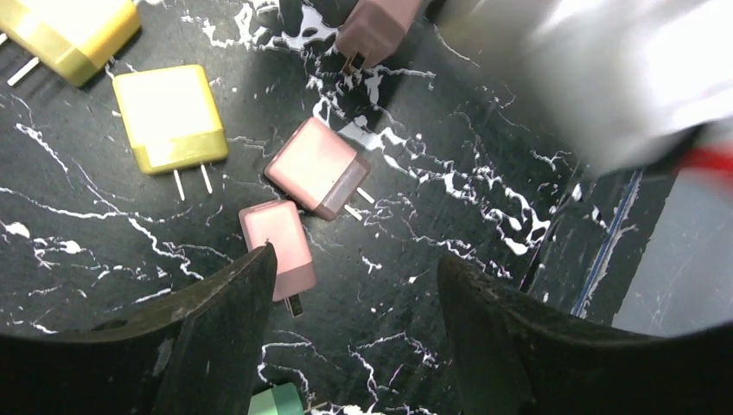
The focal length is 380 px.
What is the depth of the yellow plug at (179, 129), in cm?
16.5
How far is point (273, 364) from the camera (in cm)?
22.7
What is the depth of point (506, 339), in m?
0.08
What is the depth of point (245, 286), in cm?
10.9
